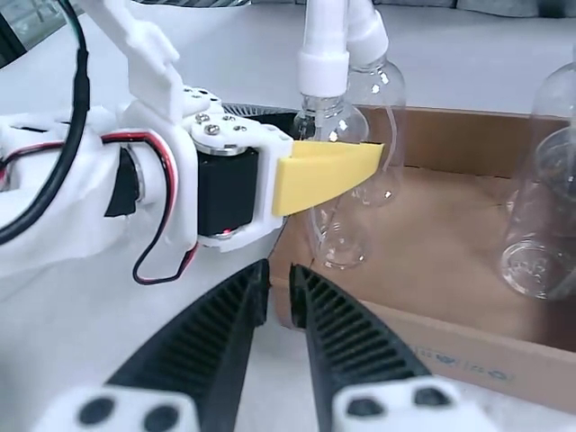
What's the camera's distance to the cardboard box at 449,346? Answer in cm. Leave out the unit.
17.6

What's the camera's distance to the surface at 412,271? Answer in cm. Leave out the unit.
24.4

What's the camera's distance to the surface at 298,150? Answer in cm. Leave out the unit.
15.3

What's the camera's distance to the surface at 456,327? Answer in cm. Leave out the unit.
16.5

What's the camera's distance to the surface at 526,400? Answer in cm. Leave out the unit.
19.0

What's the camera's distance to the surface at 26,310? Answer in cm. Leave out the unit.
28.0

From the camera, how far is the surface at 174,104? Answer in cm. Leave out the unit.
12.3

